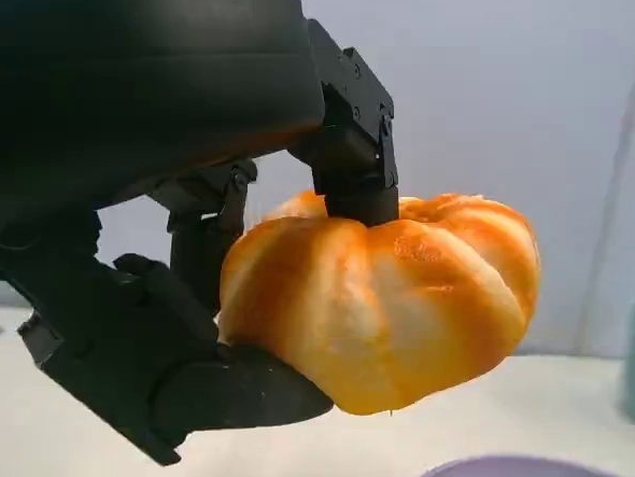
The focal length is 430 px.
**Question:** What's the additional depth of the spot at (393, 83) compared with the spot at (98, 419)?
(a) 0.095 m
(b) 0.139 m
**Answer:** (a) 0.095 m

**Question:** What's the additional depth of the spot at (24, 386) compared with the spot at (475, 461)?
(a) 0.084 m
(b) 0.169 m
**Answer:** (a) 0.084 m

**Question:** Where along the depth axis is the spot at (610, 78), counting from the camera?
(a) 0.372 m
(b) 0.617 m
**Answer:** (a) 0.372 m

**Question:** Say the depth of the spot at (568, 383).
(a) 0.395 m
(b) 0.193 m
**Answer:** (a) 0.395 m

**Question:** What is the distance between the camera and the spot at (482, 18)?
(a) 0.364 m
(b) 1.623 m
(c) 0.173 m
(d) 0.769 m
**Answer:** (a) 0.364 m

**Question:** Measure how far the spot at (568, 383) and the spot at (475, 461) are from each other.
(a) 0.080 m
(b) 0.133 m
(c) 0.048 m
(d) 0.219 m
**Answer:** (d) 0.219 m

